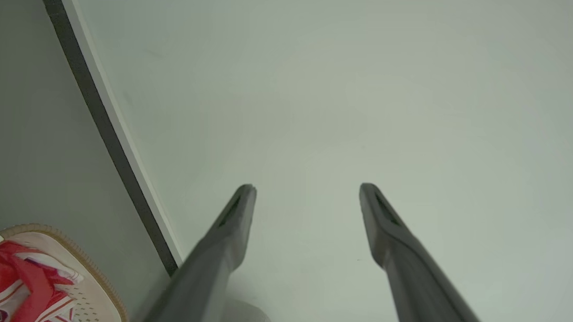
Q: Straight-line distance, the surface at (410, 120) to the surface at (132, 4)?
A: roughly 61.5 centimeters
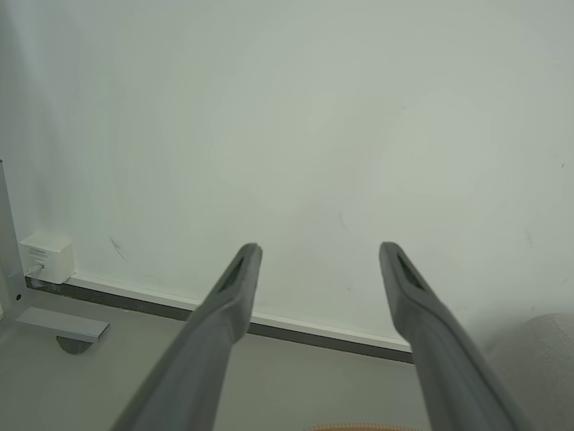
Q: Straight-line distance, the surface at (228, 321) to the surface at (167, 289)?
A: roughly 71.3 centimeters
